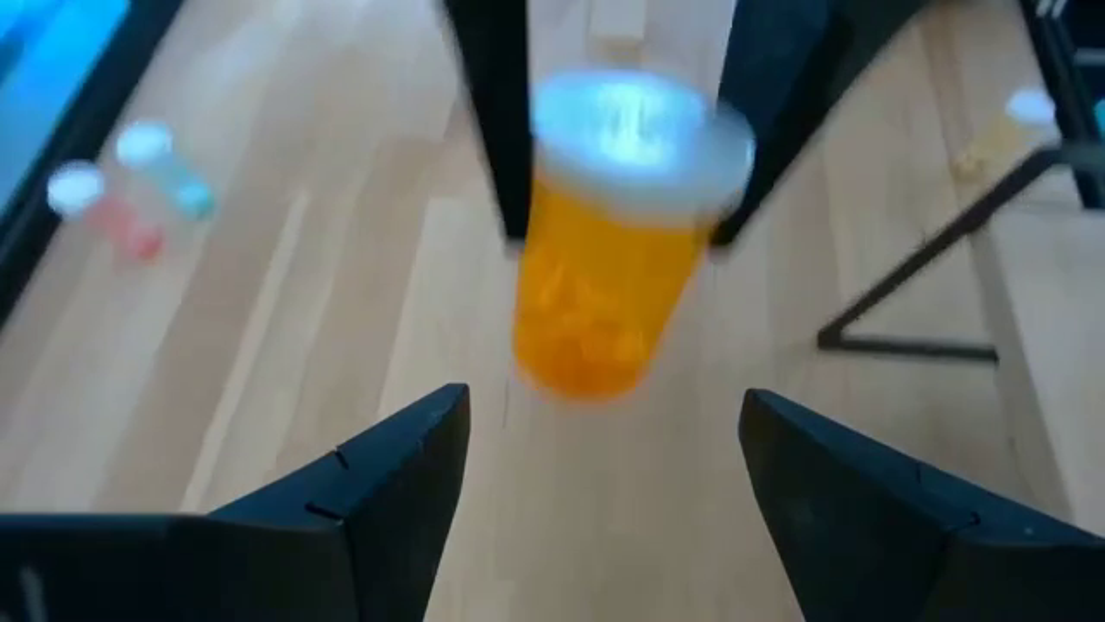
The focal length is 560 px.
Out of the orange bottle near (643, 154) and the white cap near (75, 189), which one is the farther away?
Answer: the white cap
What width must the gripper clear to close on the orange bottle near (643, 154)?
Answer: 37 mm
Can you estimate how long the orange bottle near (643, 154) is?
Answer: 76 mm
